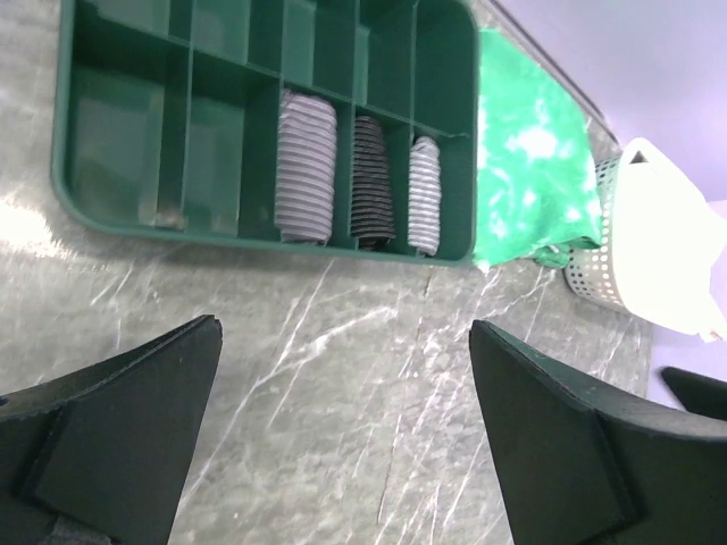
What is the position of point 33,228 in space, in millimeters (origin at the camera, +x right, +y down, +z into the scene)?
(-202, -29, 270)

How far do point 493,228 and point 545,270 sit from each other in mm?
165

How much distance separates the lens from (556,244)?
0.56 m

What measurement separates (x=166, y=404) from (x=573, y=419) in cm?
9.1

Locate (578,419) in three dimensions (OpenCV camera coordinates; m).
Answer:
(0.037, 0.025, 0.075)

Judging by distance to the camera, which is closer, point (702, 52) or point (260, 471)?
point (260, 471)

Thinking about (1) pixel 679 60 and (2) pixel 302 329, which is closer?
(2) pixel 302 329

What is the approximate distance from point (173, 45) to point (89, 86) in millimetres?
68

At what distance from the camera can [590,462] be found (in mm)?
71

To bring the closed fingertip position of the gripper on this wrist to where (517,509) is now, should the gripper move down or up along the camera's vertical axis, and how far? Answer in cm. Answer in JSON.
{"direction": "down", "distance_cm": 3.7}

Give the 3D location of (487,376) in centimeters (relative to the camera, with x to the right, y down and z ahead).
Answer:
(3.7, 2.9, 12.9)

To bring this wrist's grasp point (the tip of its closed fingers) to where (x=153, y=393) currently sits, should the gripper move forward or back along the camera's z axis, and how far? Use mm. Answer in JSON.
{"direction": "back", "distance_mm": 47}

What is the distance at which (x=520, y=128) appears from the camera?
52.4 cm

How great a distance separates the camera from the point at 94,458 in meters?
0.08

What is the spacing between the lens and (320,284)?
39.2 centimetres

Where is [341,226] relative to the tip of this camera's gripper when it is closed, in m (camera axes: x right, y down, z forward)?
(-0.009, -0.054, 0.183)

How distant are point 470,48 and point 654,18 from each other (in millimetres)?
305

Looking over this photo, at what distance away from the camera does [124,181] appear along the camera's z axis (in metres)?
0.30

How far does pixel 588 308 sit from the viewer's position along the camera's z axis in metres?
0.68

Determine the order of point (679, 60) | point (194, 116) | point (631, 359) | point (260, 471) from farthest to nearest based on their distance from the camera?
point (631, 359), point (679, 60), point (260, 471), point (194, 116)

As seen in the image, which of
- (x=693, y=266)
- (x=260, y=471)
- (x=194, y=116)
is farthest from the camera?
(x=693, y=266)

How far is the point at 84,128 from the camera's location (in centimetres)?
28.6

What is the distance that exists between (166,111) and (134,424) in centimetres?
27.3

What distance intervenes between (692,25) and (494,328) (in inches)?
23.95

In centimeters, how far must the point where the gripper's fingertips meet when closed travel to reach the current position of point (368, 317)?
27.6

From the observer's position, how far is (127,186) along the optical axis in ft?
0.99

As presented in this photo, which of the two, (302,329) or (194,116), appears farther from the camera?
(302,329)
